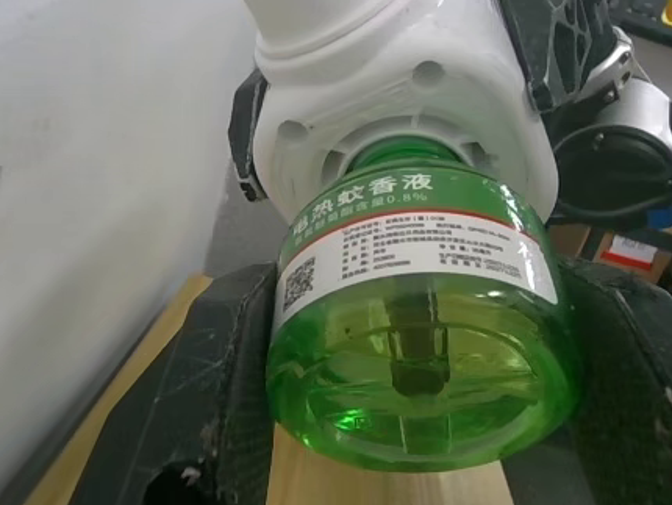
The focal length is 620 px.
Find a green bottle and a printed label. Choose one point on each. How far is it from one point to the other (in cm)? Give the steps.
Green bottle: pixel (422, 354), depth ≈ 7.5 cm
Printed label: pixel (402, 243), depth ≈ 7.5 cm
Gap across the image ≈ 1.4 cm
Depth gap = 7.5 - 7.5 = 0.0 cm
Total distance = sqrt(gap across the image^2 + depth gap^2) = sqrt(1.4^2 + 0.0^2) = 1.4 cm
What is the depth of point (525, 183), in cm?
11.4
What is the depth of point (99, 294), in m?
0.43
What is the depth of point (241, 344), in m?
0.07
